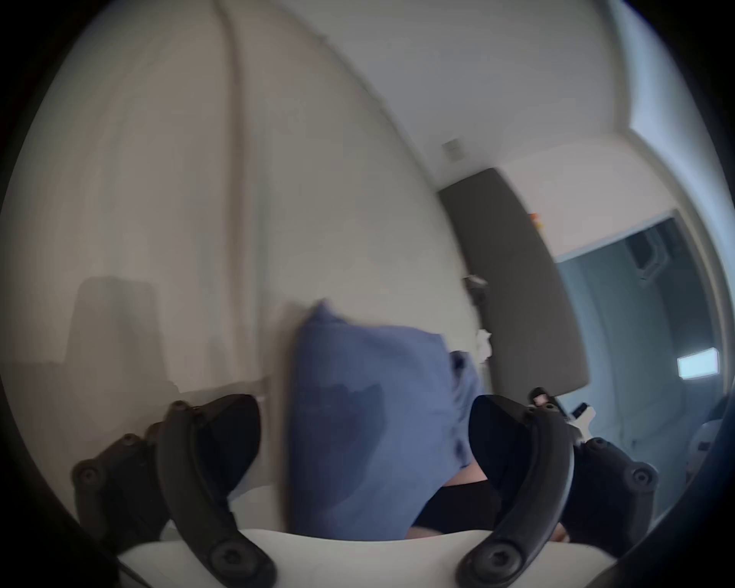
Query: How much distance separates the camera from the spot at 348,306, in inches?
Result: About 6.8 in.
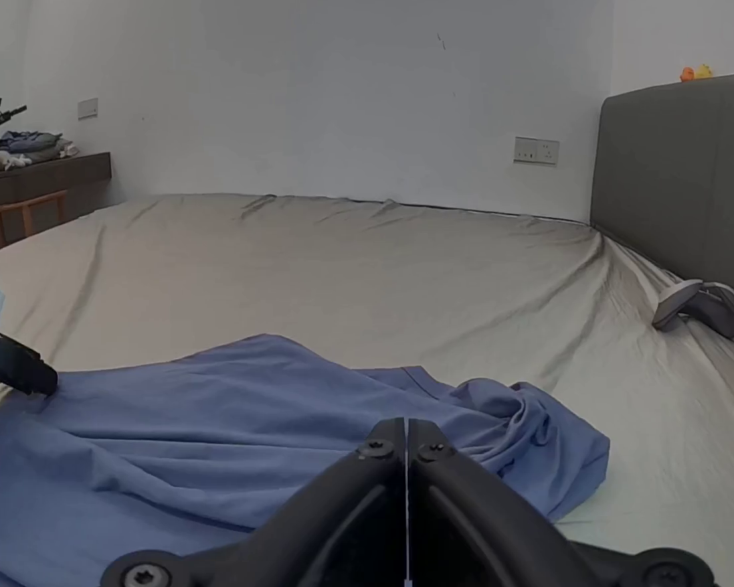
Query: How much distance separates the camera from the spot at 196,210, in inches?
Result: About 50.3 in.
